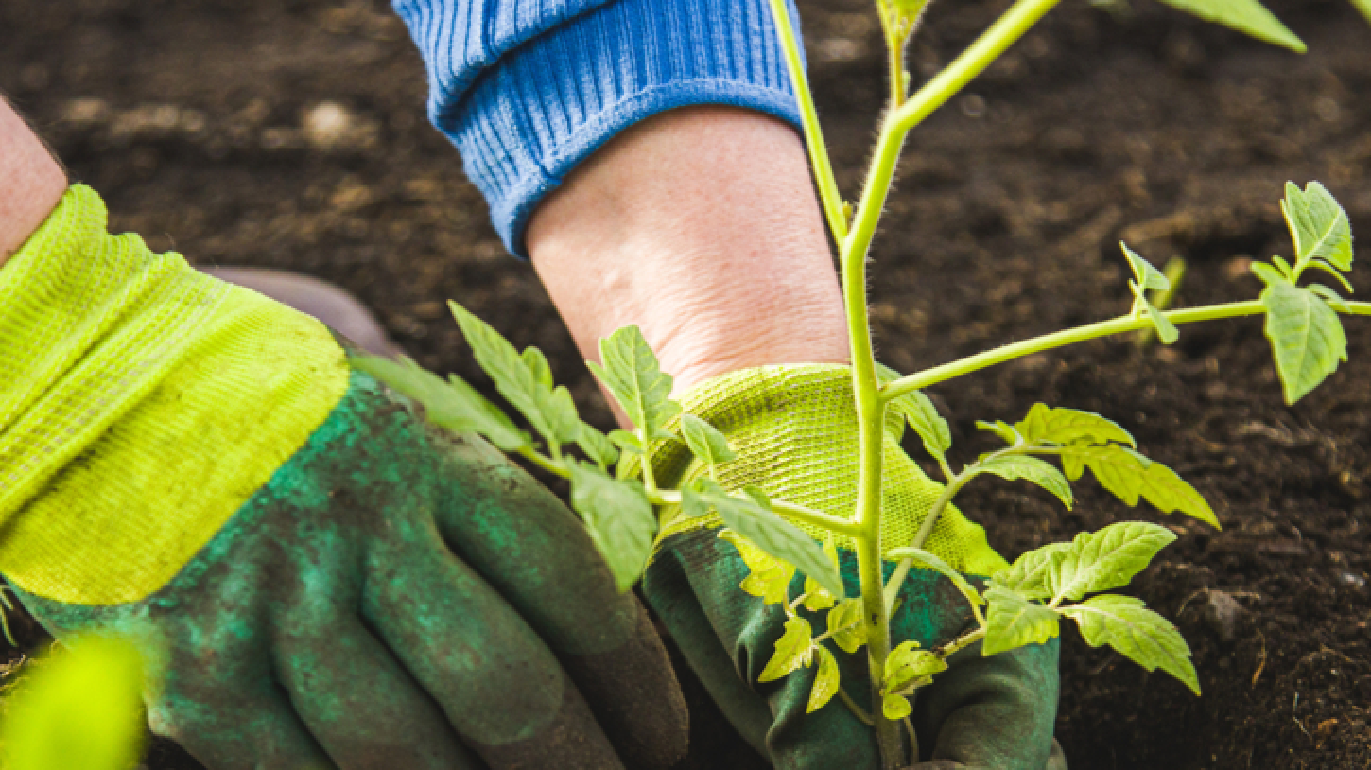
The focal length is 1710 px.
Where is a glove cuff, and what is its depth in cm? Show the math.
Location: (812, 458)
Edges: (679, 398), (1005, 564)
Apparent size = √((1005 - 679)² + (564 - 398)²) = 366 px
Actual size ≈ 9.7 cm
Depth = focal length × actual size / apparent size = 1710 × 9.7 / 366 = 45.3 cm
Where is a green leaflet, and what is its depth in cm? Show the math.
Location: (1086, 562)
Edges: (993, 581), (1175, 536)
Apparent size = √((1175 - 993)² + (581 - 536)²) = 187 px
Actual size ≈ 4.3 cm
Depth = focal length × actual size / apparent size = 1710 × 4.3 / 187 = 39.3 cm
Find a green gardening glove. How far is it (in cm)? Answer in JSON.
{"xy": [836, 748], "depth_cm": 44.0}
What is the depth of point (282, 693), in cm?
42.9
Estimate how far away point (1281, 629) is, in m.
0.503
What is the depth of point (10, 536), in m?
0.422
